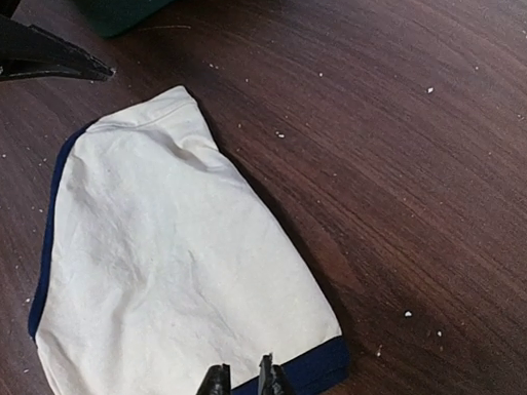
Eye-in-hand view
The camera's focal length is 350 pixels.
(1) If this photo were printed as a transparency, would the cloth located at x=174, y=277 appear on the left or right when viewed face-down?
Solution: right
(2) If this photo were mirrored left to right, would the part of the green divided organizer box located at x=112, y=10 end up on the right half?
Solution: yes
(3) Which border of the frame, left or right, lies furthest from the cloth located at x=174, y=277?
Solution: right
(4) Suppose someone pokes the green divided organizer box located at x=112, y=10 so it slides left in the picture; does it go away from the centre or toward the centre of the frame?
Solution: away from the centre
